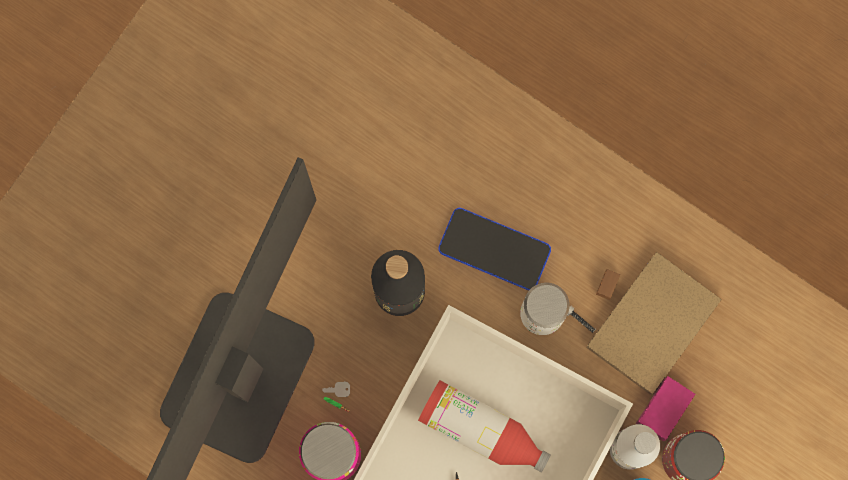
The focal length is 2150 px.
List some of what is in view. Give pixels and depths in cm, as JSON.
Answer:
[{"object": "monitor", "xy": [233, 368], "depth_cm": 292.9}, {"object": "jar", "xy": [693, 456], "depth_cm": 304.8}]

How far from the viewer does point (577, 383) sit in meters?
3.143

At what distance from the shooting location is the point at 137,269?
3.229 m

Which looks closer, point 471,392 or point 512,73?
point 471,392

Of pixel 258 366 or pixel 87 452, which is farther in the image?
pixel 87 452

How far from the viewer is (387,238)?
3235 millimetres

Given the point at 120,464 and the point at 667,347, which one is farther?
the point at 120,464

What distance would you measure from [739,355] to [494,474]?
407 millimetres

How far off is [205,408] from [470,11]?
3.960 feet

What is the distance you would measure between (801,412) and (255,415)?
2.661 feet

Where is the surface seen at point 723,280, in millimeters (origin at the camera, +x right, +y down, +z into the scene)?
(449, 61, 3226)

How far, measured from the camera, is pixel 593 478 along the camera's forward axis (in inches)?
120.75

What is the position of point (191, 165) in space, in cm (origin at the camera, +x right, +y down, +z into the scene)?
(-35.1, -11.3, 325.0)

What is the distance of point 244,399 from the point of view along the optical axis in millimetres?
3129

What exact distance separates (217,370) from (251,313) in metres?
0.122

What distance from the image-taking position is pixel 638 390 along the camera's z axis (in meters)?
3.204

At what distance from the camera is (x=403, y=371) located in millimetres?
3208

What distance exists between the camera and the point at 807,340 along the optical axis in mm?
3214
